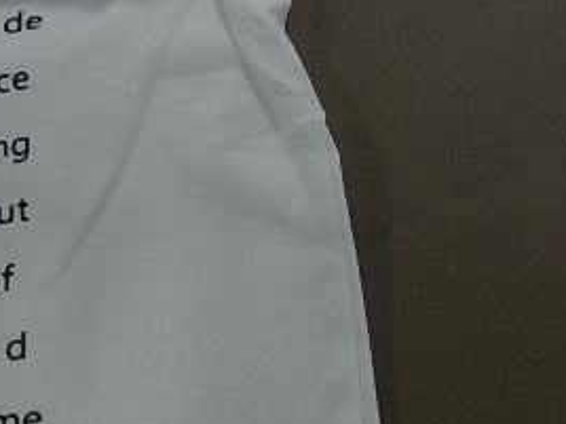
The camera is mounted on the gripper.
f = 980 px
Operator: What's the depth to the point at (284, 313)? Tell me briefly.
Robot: The camera is 295 mm from the point at (284, 313).
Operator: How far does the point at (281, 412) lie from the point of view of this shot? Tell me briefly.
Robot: About 285 mm from the camera.
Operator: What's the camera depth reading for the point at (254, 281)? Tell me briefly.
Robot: Depth: 299 mm.
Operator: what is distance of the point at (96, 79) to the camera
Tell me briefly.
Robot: About 328 mm from the camera.
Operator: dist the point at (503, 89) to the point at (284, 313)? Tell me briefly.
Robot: Around 102 mm.
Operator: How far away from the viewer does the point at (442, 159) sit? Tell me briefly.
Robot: The camera is 310 mm from the point at (442, 159).
